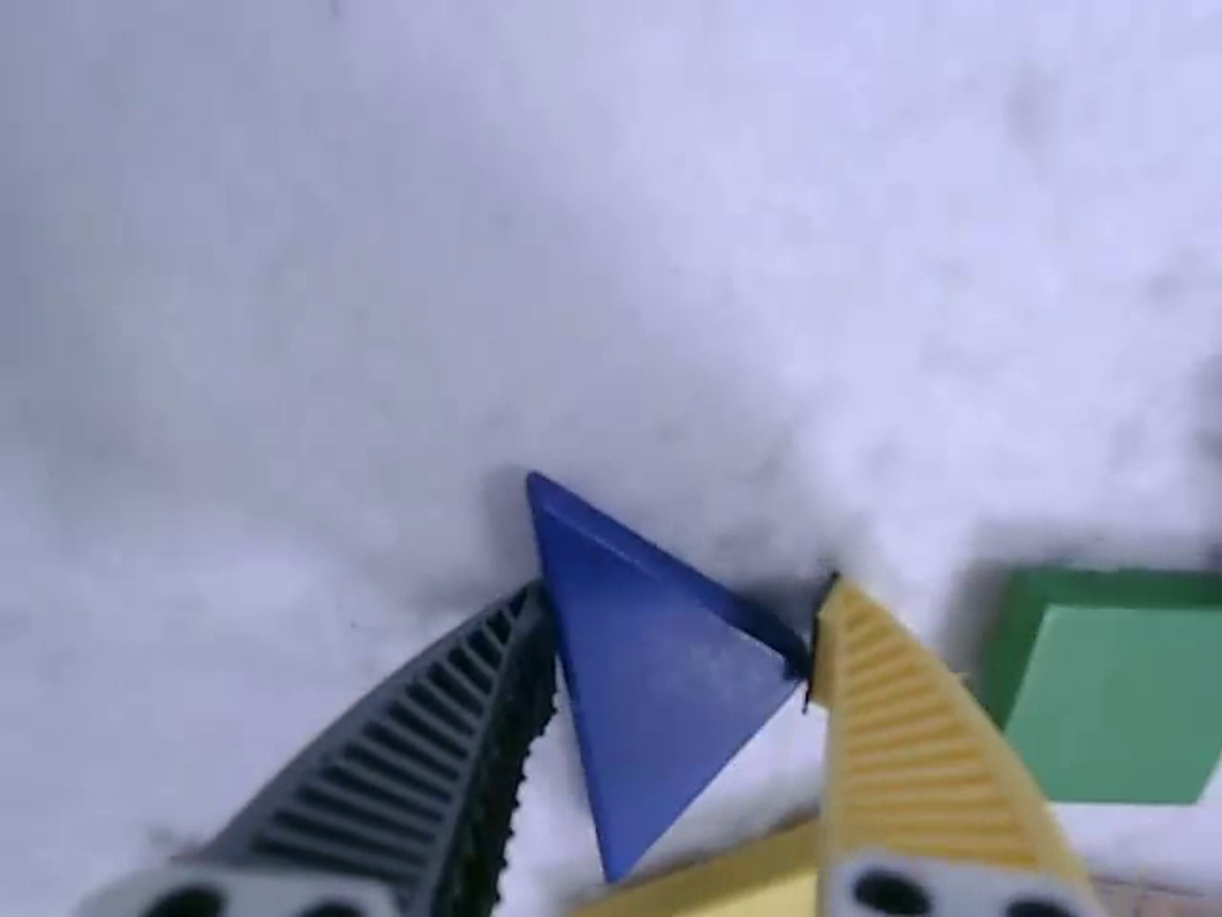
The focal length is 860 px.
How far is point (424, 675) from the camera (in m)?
0.100
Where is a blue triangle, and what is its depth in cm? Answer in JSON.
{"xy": [676, 667], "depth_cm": 11.6}
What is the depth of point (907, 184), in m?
0.097
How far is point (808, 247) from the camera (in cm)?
9.9
